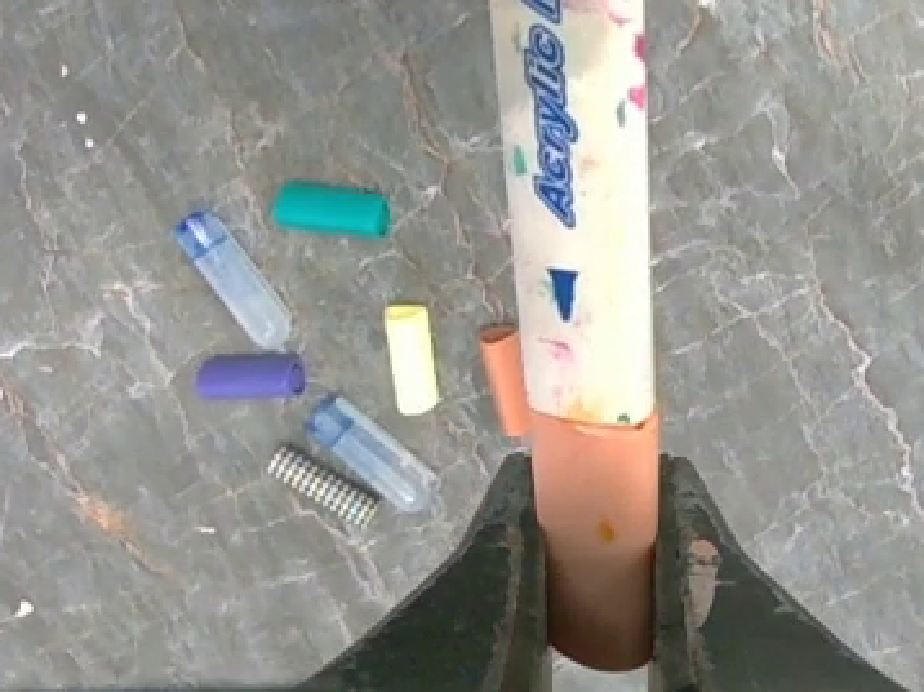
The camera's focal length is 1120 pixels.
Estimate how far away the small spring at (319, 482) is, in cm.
34.8
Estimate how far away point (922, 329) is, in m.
0.303
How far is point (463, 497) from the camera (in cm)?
34.6
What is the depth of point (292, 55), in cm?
30.0
